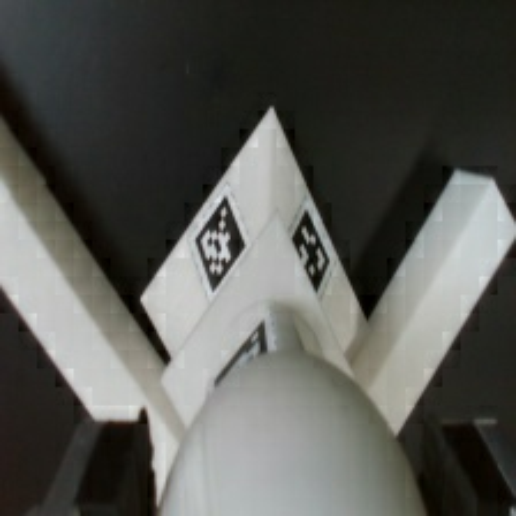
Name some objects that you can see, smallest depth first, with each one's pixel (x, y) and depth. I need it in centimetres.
- white rectangular bar: [49, 272], 16.2 cm
- white rectangular bar: [468, 231], 16.7 cm

